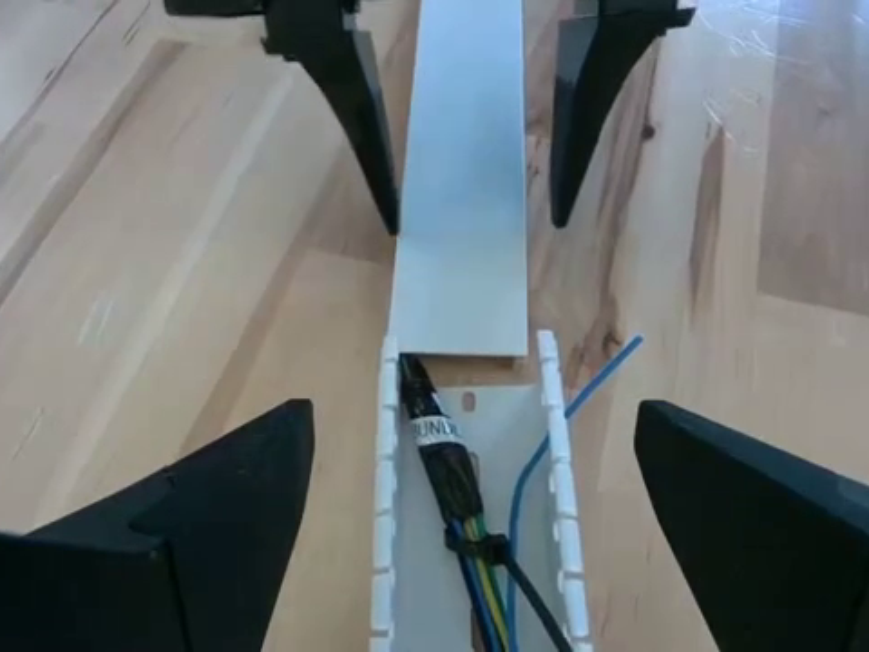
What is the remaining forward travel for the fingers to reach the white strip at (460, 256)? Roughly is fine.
13cm
